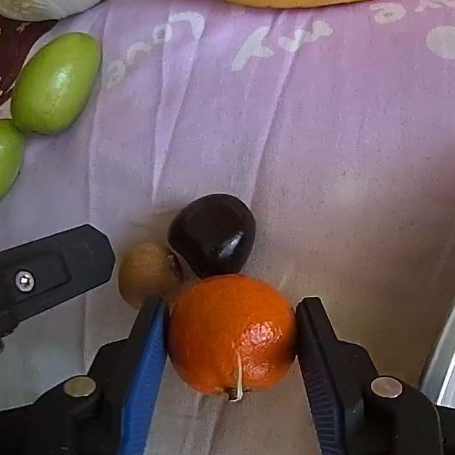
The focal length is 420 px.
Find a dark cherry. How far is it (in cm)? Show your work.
Pixel: (213, 232)
Opposite edges: (188, 204), (244, 265)
Size in the image = sqrt((244 - 188)**2 + (265 - 204)**2) = 83 px
Physical size ~ 2.8 cm
Distance from the camera = focal length * physical size / size in the image = 420 * 2.8 / 83 = 14.2 cm
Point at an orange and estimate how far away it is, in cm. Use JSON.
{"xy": [232, 328], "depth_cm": 10.5}
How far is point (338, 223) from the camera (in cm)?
14.3
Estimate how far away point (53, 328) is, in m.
0.17
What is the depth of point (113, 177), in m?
0.18
